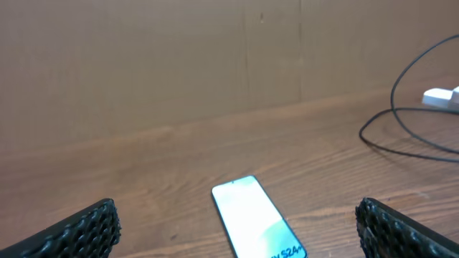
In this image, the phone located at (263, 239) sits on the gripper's right.
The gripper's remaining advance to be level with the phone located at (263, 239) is 12 centimetres.
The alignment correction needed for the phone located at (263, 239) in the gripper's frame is 4 centimetres to the right and 17 centimetres down.
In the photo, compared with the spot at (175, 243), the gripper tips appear higher.
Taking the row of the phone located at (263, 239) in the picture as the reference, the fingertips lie above it.
